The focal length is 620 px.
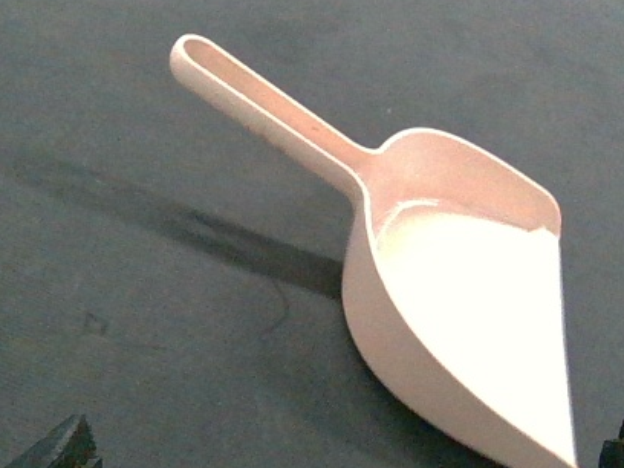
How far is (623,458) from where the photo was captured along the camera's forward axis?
0.314ft

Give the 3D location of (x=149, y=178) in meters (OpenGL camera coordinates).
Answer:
(-0.102, 0.035, -0.386)

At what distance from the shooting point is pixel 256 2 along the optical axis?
0.651 metres

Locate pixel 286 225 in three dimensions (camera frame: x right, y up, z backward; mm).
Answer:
(-16, 5, -393)

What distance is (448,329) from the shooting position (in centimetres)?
36.2

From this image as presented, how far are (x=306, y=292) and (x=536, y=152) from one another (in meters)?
0.334

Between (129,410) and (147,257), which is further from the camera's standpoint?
(147,257)

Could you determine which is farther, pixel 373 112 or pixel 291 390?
pixel 373 112

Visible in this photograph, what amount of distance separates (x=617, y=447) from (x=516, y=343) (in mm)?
287

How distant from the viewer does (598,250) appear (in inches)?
19.27

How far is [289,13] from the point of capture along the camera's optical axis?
654mm

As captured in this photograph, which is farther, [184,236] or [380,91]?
[380,91]

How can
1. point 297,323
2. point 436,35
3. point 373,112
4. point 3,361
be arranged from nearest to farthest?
1. point 3,361
2. point 297,323
3. point 373,112
4. point 436,35

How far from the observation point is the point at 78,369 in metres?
0.275

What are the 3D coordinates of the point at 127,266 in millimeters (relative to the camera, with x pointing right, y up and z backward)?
(-99, -18, -329)

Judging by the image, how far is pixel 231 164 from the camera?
0.422 metres

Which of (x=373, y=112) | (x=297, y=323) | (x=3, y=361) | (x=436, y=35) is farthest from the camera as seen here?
(x=436, y=35)

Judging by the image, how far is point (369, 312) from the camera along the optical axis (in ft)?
1.002

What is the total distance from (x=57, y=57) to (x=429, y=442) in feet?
1.202

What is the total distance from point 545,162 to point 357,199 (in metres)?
0.315

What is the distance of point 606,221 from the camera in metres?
0.528

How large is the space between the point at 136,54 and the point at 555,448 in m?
0.407

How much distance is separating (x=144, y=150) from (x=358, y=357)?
0.640ft
